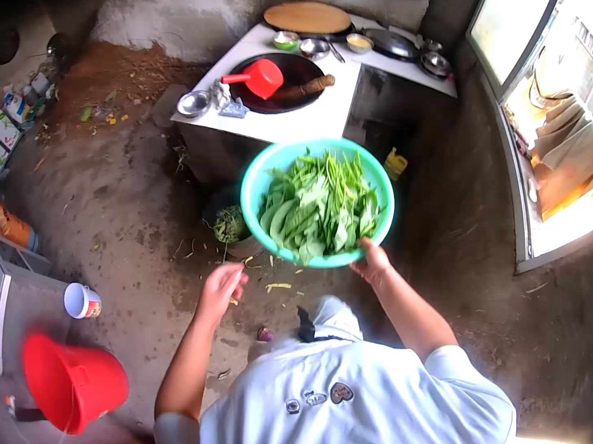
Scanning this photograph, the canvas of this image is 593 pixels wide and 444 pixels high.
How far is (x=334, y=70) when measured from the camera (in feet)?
3.24

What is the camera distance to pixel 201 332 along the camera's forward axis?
35.6cm

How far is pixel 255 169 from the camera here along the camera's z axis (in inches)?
24.30

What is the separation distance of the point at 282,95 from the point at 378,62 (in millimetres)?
561

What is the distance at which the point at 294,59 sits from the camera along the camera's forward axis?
999mm

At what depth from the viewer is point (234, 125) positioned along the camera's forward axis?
2.783 feet

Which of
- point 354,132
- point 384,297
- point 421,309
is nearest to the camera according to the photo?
point 421,309

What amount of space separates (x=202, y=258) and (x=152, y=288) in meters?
0.40

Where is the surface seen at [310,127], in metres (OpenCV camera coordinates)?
(0.051, -0.347, 0.873)

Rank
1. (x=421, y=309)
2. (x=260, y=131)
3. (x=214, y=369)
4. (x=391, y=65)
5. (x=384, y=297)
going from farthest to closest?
(x=214, y=369), (x=391, y=65), (x=260, y=131), (x=384, y=297), (x=421, y=309)

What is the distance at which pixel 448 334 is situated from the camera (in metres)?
0.35

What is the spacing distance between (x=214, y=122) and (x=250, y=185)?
1.414ft

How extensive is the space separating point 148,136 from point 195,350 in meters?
1.97

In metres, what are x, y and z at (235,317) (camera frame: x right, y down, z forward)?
(-0.334, 0.536, 1.291)

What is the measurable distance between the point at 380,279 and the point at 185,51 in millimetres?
2433

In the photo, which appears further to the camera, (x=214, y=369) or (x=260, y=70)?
(x=214, y=369)

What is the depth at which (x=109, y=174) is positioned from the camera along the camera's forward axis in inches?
61.59

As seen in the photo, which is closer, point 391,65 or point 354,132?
point 391,65

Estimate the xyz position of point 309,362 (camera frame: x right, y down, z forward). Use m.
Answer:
(0.017, 0.179, 0.280)

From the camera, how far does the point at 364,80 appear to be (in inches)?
44.15

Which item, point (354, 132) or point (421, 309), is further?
point (354, 132)

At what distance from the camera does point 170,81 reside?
1836mm

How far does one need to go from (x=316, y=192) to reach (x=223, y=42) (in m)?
2.13
